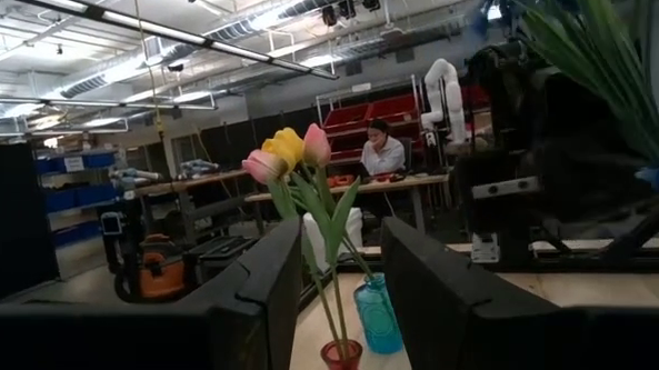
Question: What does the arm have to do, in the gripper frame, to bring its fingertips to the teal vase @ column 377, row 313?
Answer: 7.1 cm right, then 28.6 cm down, then 29.1 cm forward

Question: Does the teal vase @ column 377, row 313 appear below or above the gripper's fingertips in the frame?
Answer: below

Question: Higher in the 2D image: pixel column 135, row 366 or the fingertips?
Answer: the fingertips

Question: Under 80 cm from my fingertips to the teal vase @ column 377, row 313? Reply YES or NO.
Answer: YES

